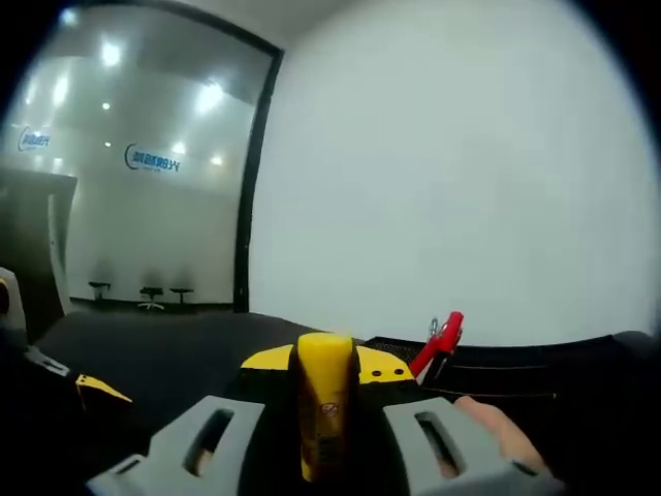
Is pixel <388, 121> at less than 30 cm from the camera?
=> No.
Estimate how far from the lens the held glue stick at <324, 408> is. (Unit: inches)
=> About 3.5 in.
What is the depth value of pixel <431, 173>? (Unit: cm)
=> About 41.7 cm.
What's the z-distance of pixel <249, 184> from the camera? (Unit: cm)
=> About 87.8 cm.
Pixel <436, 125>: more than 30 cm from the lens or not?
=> Yes.
